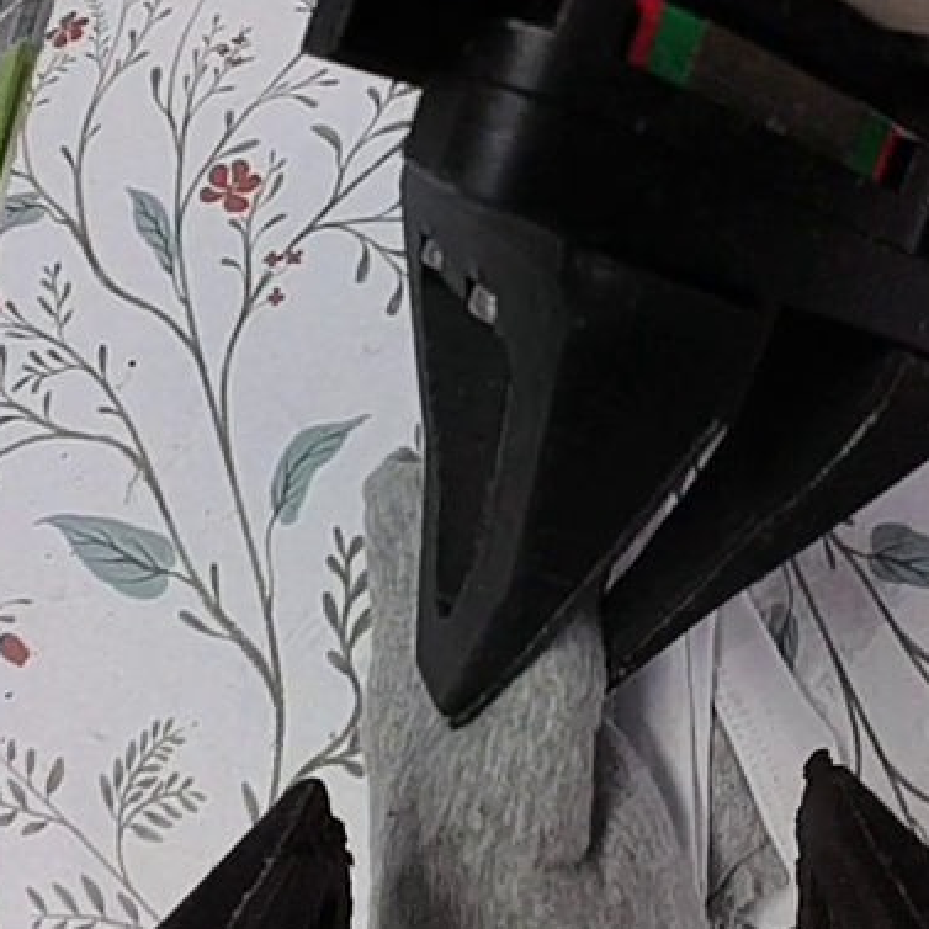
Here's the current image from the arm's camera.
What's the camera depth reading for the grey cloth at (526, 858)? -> 9.4 cm.
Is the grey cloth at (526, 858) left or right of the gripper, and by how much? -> 0.6 cm to the left.
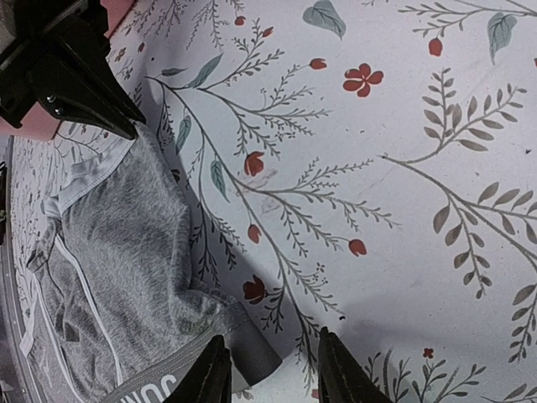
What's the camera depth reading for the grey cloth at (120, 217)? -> 15.7 cm.
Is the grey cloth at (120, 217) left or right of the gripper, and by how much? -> 9.1 cm to the left.
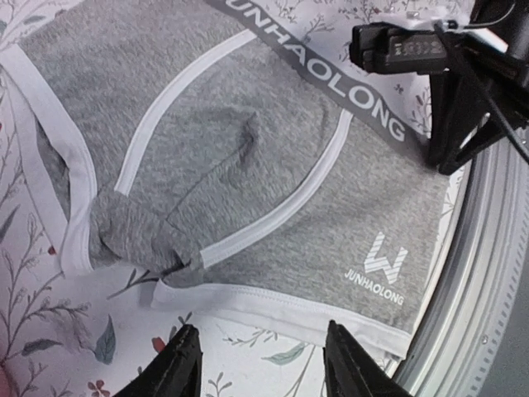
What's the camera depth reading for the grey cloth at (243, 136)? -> 17.5 cm.
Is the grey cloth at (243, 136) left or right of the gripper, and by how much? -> 1.3 cm to the left.
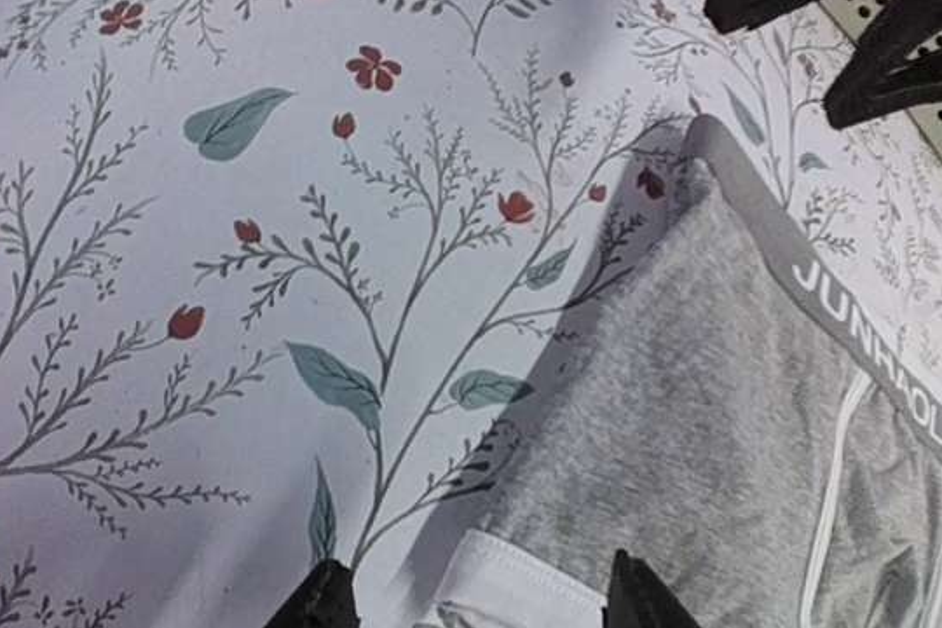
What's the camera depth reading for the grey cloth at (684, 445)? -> 17.1 cm.
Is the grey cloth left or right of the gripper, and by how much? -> 6.2 cm to the right.
